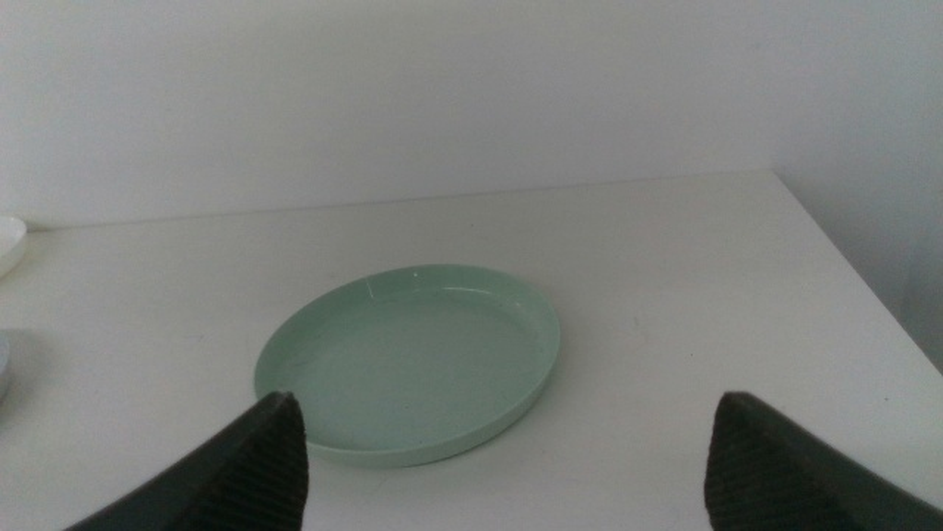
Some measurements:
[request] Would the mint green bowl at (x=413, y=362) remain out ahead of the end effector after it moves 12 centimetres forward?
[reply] Yes.
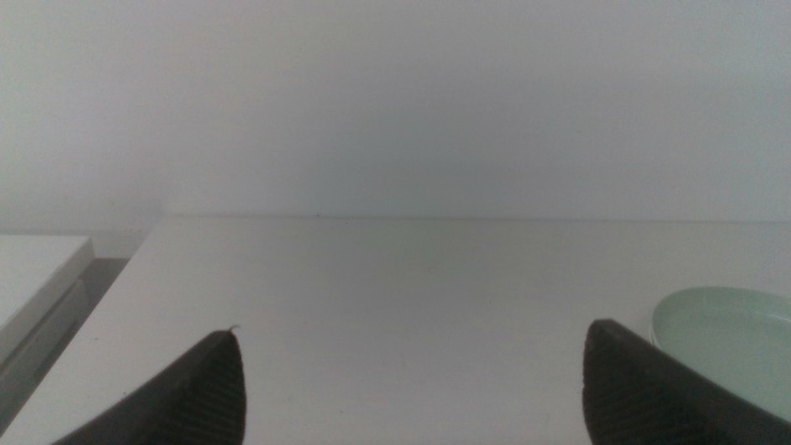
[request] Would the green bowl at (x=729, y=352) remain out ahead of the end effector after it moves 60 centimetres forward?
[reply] No.
